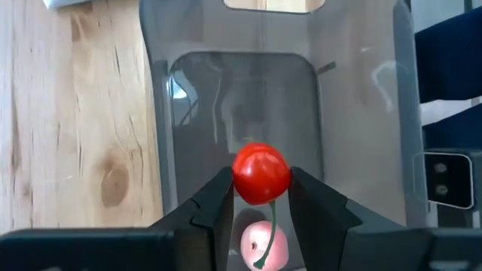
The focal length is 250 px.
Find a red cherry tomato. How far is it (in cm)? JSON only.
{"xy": [261, 172], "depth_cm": 9.5}
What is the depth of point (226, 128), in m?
0.190
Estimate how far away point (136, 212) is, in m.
0.171
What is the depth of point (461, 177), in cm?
18.7
